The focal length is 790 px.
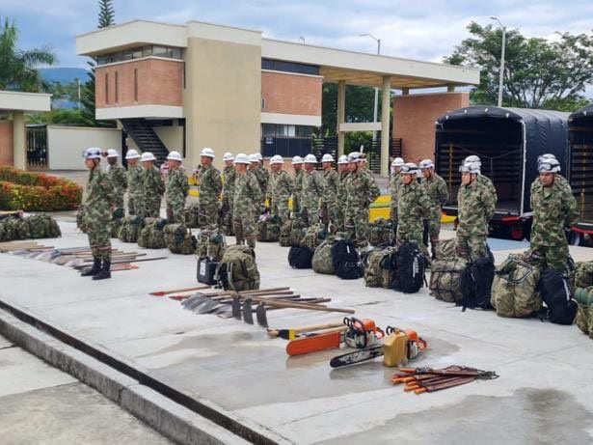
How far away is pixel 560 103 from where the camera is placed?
2078 inches

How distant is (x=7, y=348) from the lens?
8.46m

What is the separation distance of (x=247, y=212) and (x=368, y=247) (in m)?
2.16

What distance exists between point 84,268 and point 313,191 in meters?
5.49

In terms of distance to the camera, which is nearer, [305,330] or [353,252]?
[305,330]

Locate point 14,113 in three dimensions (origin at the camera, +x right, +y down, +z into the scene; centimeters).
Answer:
(-1530, -594, 4438)

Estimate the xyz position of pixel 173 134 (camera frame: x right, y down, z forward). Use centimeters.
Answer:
(-623, -445, 4065)

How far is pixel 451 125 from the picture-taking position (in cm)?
1799

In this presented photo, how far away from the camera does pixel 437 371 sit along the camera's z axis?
261 inches

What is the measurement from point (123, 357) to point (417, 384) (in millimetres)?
2773

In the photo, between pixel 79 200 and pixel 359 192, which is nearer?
pixel 359 192

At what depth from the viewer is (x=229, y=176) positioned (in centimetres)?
1646

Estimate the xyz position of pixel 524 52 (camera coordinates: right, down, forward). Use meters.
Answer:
(15.17, -11.33, 51.88)

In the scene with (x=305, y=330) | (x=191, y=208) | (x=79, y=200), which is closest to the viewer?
(x=305, y=330)

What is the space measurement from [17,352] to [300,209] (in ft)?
29.9

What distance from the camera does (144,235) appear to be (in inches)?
612

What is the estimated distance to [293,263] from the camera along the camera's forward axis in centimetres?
1310

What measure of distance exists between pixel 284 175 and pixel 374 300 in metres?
7.80

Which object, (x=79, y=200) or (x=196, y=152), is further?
(x=196, y=152)

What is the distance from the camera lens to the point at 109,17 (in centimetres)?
6826

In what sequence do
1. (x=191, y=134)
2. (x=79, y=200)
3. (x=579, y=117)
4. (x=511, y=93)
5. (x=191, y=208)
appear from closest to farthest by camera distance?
(x=579, y=117)
(x=191, y=208)
(x=79, y=200)
(x=191, y=134)
(x=511, y=93)

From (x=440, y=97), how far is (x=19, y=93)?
24889 mm

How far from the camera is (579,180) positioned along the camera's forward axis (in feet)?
51.6
